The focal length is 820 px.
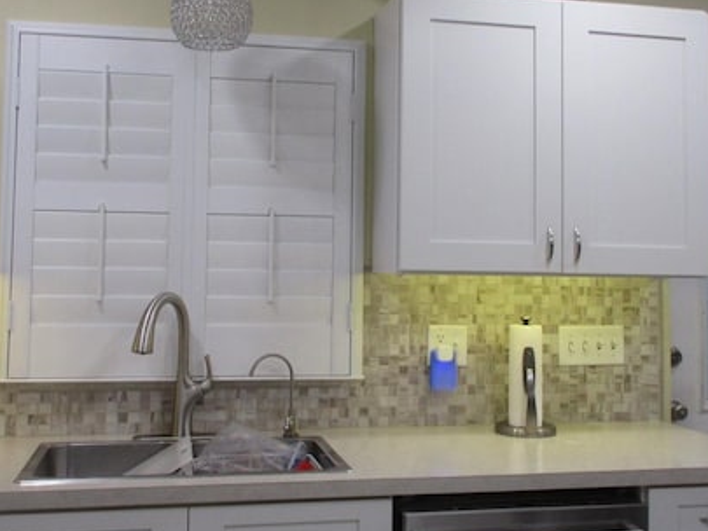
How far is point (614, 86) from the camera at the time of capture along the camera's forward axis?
2254 millimetres

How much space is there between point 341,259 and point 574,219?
0.65 metres

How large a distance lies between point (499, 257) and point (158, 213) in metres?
0.93

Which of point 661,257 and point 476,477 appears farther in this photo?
point 661,257

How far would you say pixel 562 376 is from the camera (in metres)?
2.57

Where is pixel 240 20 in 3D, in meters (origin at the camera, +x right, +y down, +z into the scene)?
(-0.27, -0.59, 1.93)

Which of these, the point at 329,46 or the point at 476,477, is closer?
the point at 476,477

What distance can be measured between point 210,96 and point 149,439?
3.12 ft

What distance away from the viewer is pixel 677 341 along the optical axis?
8.96 feet

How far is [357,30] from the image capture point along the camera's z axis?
7.92 feet

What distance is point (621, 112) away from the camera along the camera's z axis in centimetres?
226

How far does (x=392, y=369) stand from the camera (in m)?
2.44

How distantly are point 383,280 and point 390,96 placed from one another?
54 cm

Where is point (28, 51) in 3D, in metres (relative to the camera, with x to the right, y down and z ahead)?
(-0.88, -0.58, 2.18)

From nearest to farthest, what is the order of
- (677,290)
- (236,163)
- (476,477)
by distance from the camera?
(476,477)
(236,163)
(677,290)

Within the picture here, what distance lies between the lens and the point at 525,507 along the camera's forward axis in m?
1.98

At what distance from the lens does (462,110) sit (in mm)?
2166

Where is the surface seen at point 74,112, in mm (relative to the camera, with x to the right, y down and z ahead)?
(-762, -417, 2202)

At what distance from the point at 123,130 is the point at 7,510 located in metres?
1.01

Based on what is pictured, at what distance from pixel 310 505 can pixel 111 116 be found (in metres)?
1.16

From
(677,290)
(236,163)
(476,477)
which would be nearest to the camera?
(476,477)

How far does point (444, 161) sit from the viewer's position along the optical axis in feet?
7.08

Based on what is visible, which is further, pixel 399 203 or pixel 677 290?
pixel 677 290
